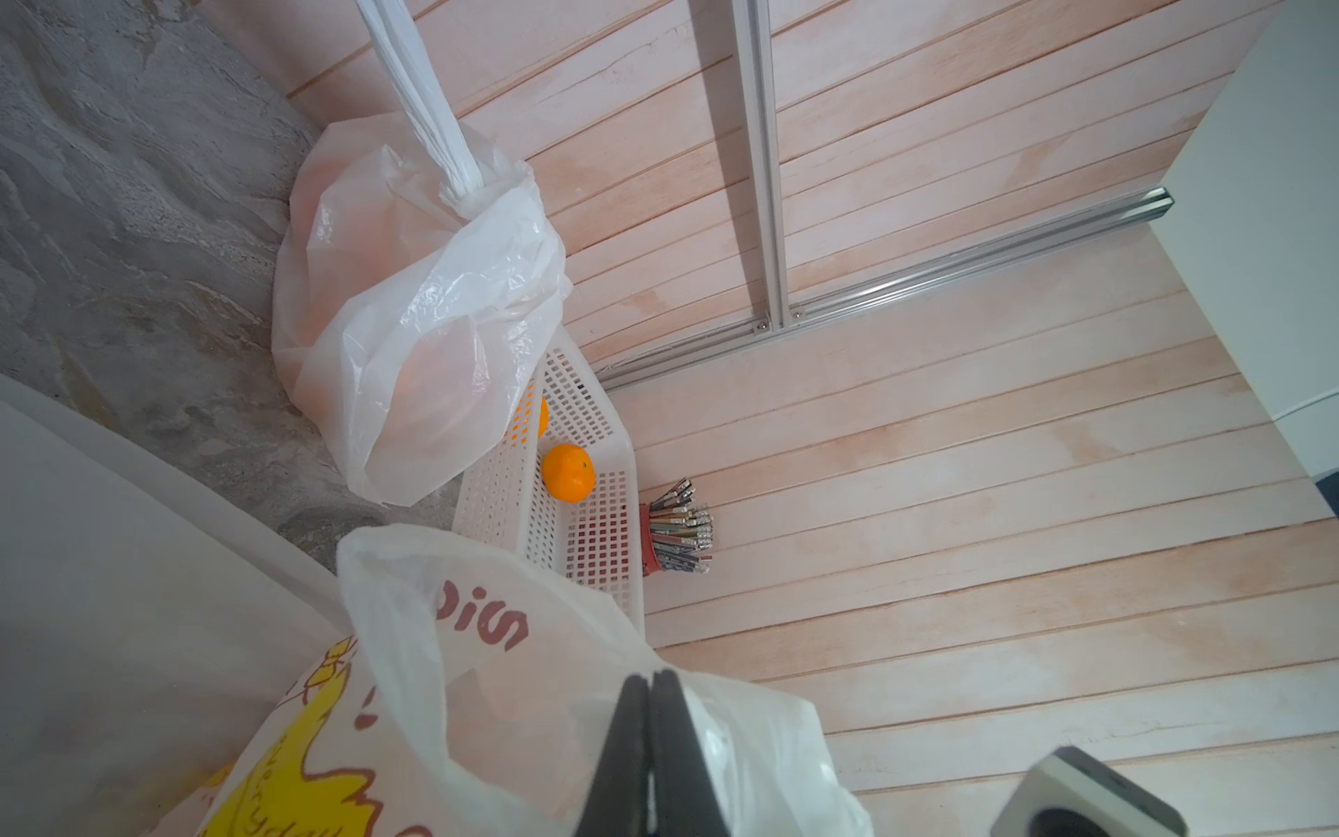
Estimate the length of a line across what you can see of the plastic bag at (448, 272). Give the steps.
Actual size ~ 19.8 cm
Edges: (290, 216), (561, 312)
Apparent size = sqrt((561 - 290)**2 + (312 - 216)**2) = 288 px
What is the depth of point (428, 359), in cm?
28.7
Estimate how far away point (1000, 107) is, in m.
0.544
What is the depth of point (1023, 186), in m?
0.654
